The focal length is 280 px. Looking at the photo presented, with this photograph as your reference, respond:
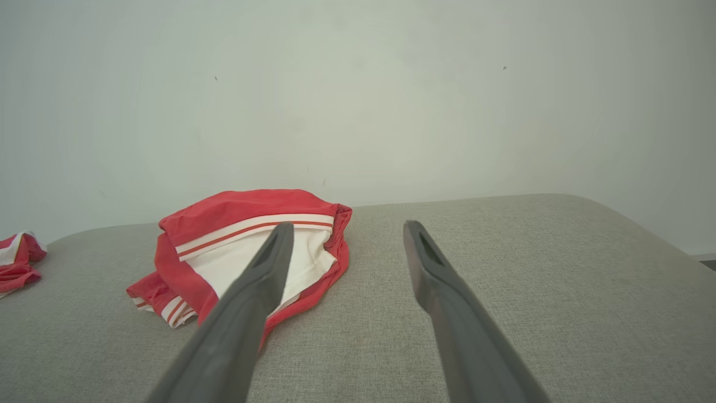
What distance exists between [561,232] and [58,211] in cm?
113.9

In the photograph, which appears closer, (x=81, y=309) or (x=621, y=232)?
(x=81, y=309)

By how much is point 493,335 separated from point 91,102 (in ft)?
2.846

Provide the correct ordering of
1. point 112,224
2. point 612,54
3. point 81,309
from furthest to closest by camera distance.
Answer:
point 112,224 → point 612,54 → point 81,309

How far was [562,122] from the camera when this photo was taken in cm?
53.6

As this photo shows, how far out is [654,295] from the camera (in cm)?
24.1

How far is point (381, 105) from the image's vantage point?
1.798ft

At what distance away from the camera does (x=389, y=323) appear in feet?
0.809

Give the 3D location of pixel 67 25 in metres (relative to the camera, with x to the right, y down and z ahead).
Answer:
(-0.604, -0.407, 0.520)

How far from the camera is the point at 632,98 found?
19.96 inches

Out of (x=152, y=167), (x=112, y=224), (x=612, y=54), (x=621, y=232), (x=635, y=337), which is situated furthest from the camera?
(x=112, y=224)

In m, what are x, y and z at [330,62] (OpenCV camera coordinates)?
(-0.056, -0.307, 0.523)

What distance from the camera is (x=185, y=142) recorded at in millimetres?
606

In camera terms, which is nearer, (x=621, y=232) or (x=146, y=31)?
(x=621, y=232)

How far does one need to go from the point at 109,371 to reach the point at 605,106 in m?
0.841

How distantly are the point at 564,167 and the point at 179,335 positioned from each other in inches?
28.38

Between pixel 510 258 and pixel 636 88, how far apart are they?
20.01 inches

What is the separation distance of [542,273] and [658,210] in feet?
1.922

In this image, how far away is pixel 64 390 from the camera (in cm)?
22.0

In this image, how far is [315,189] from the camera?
2.072 ft

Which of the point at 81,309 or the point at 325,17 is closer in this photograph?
the point at 81,309

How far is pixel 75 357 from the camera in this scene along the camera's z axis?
24.7cm

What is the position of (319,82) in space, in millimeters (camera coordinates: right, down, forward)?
(-79, -276, 538)
